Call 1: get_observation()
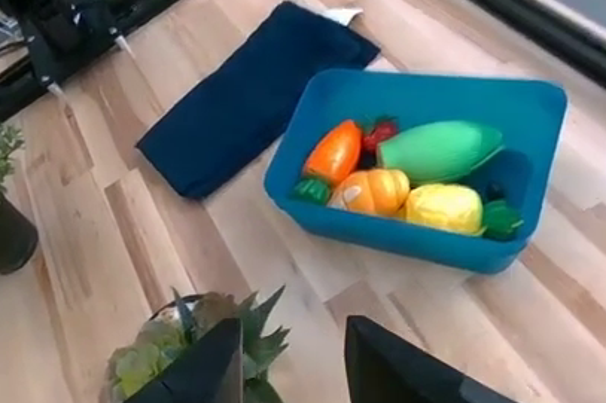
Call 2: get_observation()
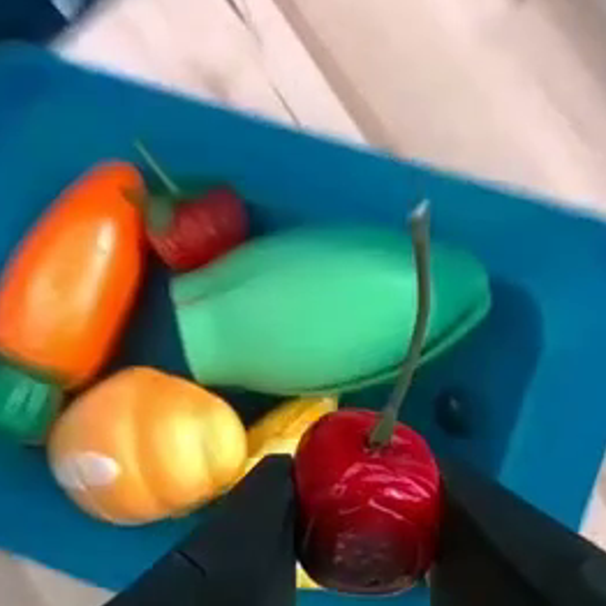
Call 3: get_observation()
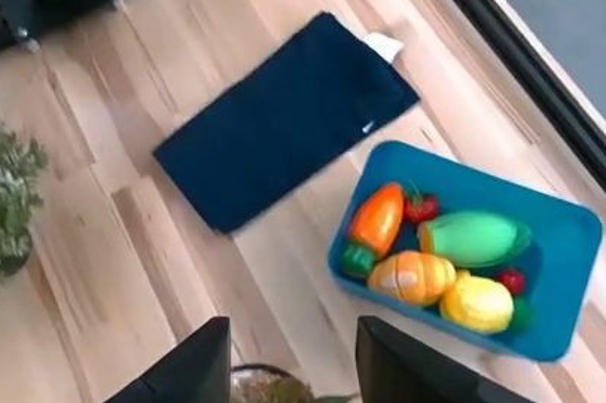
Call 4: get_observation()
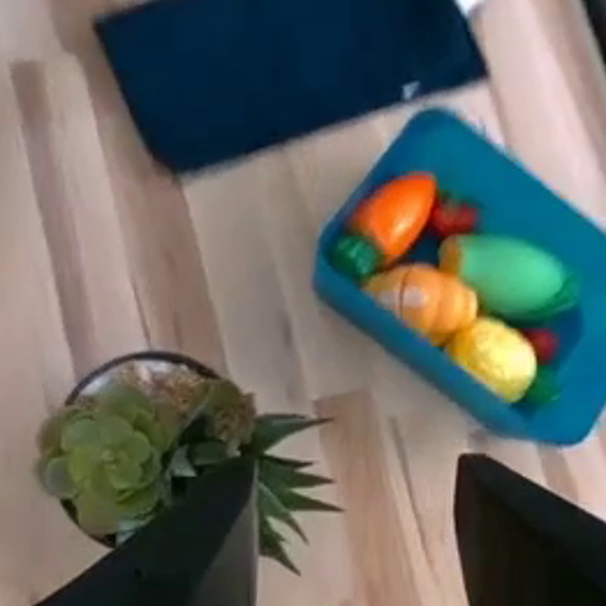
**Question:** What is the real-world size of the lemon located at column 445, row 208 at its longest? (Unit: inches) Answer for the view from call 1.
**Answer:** roughly 2.0 in

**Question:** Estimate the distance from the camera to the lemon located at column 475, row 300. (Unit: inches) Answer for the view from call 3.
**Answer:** roughly 14.8 in

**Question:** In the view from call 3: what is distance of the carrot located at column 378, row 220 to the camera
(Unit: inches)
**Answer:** roughly 16.3 in

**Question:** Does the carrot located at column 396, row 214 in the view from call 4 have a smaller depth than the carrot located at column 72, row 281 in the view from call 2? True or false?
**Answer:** false

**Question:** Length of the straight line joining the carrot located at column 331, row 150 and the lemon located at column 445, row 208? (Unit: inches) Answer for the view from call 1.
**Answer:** roughly 4.4 in

